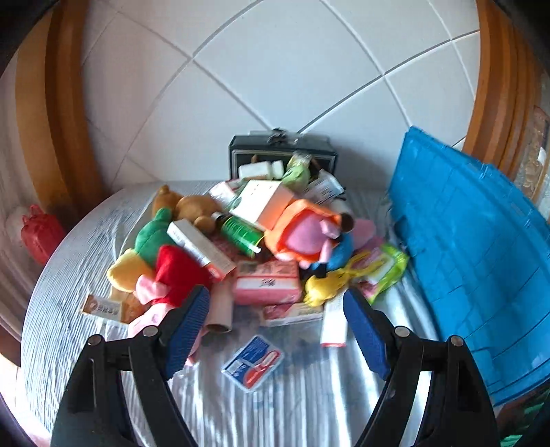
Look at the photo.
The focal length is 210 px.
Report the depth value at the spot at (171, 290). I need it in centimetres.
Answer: 26.4 centimetres
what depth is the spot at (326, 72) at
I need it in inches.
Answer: 18.4 inches
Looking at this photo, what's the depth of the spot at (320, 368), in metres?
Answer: 0.287 metres
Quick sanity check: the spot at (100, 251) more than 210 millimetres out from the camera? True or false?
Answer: true
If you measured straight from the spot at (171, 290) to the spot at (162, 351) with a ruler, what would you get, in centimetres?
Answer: 22.4 centimetres
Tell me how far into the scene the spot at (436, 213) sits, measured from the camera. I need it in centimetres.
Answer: 33.3 centimetres
